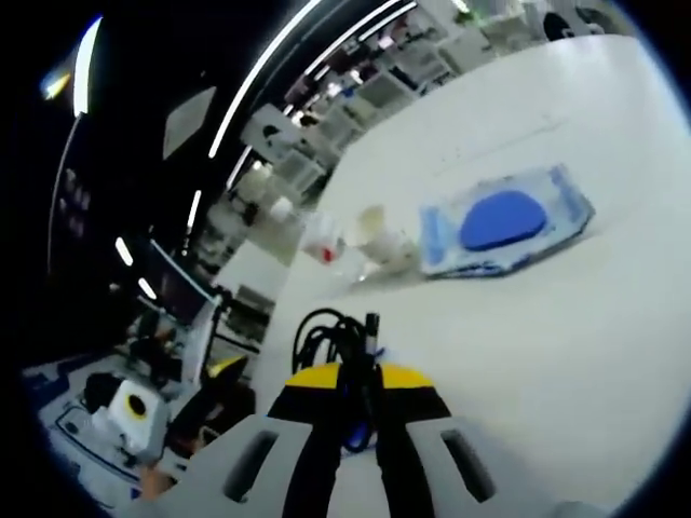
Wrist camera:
pixel [459, 376] camera range	18 cm
camera distance the blue disc near [504, 223] minus the coil near [337, 337]	8 cm
relative depth pixel [201, 113] wrt pixel [245, 334]	57 cm
